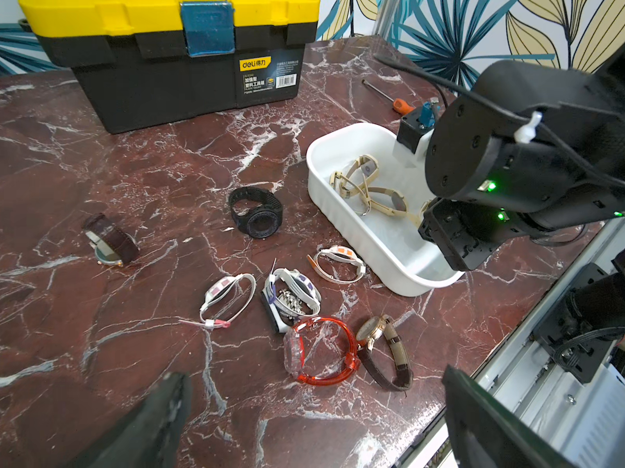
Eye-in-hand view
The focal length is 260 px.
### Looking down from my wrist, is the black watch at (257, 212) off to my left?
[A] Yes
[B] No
A

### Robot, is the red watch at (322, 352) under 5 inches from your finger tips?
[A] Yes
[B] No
B

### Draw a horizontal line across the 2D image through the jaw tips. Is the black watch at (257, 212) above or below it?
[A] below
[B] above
B

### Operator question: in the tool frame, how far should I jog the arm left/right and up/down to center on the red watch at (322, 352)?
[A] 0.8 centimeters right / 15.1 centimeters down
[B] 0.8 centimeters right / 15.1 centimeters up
A

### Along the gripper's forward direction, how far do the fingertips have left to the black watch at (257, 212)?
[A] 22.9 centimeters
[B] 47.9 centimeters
A

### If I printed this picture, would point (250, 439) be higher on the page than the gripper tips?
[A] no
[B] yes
A

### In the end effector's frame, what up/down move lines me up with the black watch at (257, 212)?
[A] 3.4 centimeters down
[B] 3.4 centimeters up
A

